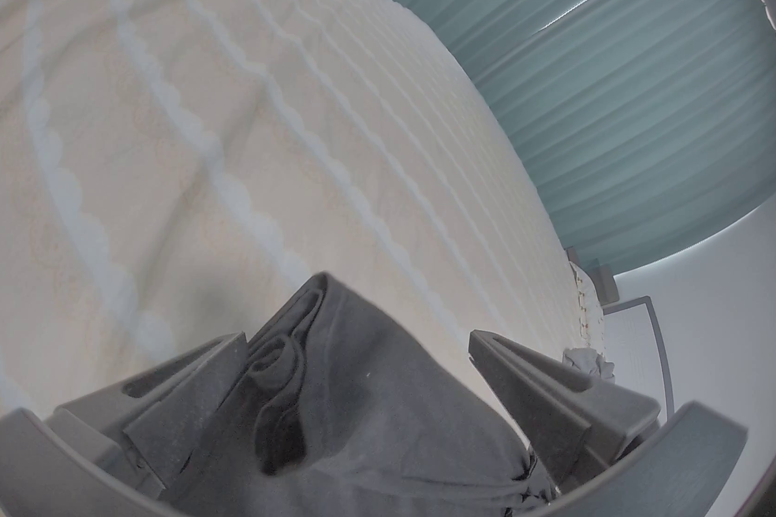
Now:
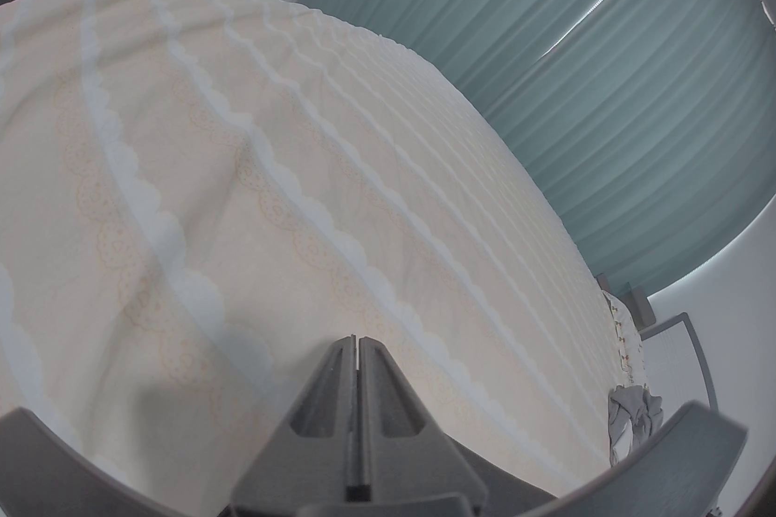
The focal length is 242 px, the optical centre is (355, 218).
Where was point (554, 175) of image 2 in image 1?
[537, 146]
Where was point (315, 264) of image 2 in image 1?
[314, 179]
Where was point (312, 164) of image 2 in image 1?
[312, 106]
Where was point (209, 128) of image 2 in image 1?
[232, 73]
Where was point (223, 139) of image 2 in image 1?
[243, 82]
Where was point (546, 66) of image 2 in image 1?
[542, 40]
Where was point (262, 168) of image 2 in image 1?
[274, 106]
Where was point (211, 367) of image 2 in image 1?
[241, 239]
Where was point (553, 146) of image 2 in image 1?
[539, 118]
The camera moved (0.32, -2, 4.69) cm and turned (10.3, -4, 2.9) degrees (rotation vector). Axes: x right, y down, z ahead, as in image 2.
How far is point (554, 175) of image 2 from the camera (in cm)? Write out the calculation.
Match in image 1: (537, 146)
Lens distortion: too large to triangulate
Depth by eye ≈ 112.7 cm
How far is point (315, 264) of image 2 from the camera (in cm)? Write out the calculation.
Match in image 1: (314, 179)
Lens distortion: small
With the camera's turn undone = (314, 179) rotated by (-10.3, 4, -2.9) degrees = (331, 225)
Shift in y = 225 - 264 = -39 px
Pixels from centre = 225 - 218 = 7 px
Depth = (focal length × move down - pixels from centre × move ahead) / shift = (242 × (-2) - 7 × 4.69) / (-39) = (-484 - 32.83) / (-39) = -516.83 / (-39) = 13.3 cm
